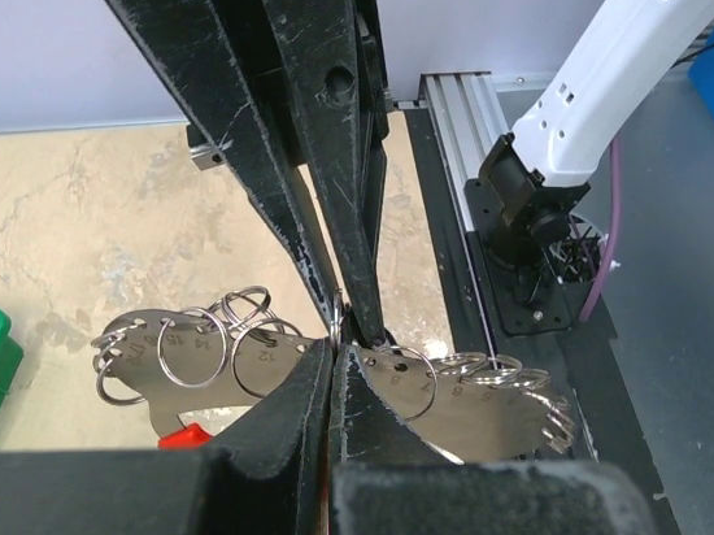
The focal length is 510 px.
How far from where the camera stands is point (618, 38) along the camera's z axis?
0.330 meters

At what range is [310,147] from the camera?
13.9 cm

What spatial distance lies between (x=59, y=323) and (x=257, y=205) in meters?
0.460

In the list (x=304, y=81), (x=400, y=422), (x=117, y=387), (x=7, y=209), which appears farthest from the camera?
(x=7, y=209)

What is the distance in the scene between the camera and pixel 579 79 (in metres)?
0.365

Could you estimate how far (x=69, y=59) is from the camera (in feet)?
2.061

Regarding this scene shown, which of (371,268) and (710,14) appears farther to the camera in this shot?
(710,14)

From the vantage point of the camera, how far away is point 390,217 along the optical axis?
0.586m

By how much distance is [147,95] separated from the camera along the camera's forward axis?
2.228ft

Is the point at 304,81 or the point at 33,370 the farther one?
the point at 33,370

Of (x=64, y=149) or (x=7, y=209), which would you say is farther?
(x=64, y=149)

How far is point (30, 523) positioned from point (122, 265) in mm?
566

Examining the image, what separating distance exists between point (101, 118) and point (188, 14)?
686mm

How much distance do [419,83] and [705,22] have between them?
435 millimetres

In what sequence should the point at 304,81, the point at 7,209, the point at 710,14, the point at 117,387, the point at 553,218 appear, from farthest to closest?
1. the point at 7,209
2. the point at 117,387
3. the point at 553,218
4. the point at 710,14
5. the point at 304,81

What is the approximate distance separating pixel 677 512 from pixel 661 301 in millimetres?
204

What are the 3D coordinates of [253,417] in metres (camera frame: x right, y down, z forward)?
(-0.018, 0.027, 0.090)

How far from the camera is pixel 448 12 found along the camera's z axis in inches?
24.63

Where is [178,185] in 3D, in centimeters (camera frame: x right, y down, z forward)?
(-21.3, -9.9, 60.6)

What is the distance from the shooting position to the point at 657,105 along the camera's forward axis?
26.53 inches

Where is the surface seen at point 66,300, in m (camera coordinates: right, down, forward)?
(-0.301, 0.034, 0.523)

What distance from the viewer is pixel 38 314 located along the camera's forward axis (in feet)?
1.686

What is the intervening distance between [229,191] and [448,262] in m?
0.270
